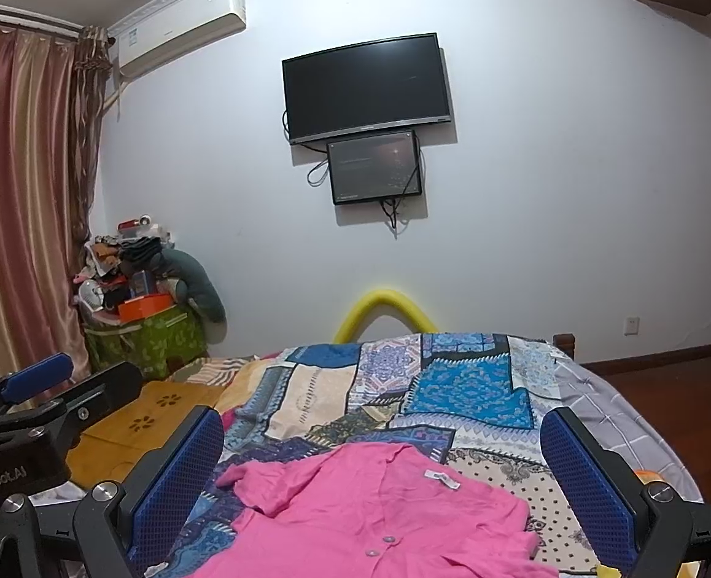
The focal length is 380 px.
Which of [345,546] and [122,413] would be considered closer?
[345,546]

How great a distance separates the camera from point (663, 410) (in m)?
1.22

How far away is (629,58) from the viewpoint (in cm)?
126.5

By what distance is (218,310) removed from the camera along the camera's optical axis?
75.90 inches

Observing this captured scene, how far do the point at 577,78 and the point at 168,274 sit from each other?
221.8 centimetres

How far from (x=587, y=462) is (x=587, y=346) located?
6.293 feet

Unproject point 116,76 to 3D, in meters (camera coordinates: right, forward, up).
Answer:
(-1.575, 1.818, 1.392)

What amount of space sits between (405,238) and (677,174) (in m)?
1.49

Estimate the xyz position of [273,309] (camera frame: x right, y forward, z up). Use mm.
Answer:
(-421, 1916, -101)

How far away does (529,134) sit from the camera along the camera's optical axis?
1.49 metres

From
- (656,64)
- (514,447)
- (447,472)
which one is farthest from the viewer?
(656,64)

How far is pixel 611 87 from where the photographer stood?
4.382ft

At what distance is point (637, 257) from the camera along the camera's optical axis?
148.8 cm

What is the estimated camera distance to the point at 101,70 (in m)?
1.72

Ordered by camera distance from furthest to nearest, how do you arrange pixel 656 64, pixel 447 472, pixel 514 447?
pixel 656 64 → pixel 514 447 → pixel 447 472

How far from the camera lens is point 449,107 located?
4.942ft

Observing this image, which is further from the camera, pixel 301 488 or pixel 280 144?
pixel 280 144

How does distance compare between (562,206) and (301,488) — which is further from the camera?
(562,206)

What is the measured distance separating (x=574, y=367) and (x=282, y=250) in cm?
142.8

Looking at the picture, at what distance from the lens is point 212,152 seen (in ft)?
5.94

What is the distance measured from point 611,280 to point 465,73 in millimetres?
1206

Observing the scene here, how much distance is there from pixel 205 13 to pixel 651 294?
9.003 ft

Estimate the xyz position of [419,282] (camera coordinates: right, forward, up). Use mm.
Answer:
(295, 1738, 32)
